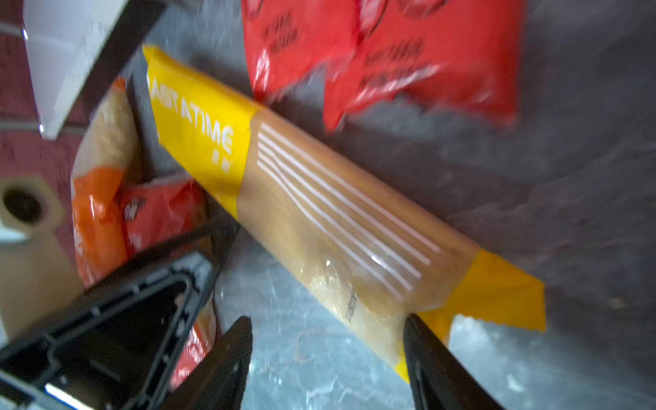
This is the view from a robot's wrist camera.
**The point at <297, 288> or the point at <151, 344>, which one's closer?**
The point at <151, 344>, by the look of it.

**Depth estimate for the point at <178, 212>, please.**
The depth is 21.4 centimeters.

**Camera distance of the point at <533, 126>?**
The camera is 8.9 centimeters from the point at <533, 126>.

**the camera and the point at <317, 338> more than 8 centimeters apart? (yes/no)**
yes

